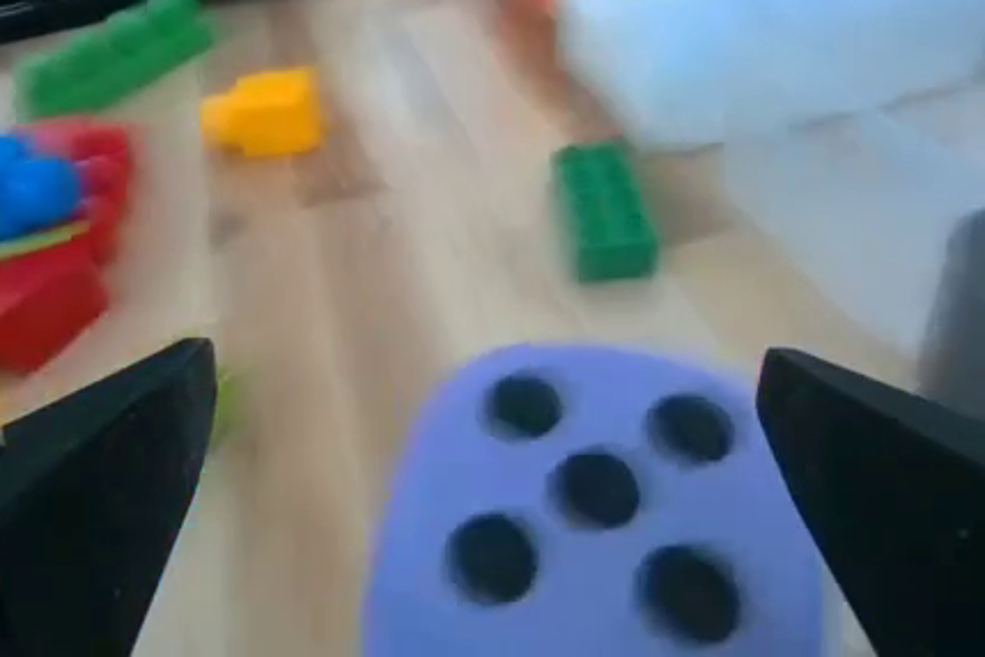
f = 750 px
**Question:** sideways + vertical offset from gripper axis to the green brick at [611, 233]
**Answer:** 6.1 centimetres to the right / 3.9 centimetres down

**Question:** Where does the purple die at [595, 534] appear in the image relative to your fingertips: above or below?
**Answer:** below

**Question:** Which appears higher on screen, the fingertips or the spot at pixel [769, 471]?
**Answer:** the fingertips

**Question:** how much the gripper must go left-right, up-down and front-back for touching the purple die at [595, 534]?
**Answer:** 2.1 centimetres to the right / 4.1 centimetres down / 1.3 centimetres forward

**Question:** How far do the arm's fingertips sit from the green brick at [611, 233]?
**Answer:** around 18.5 centimetres

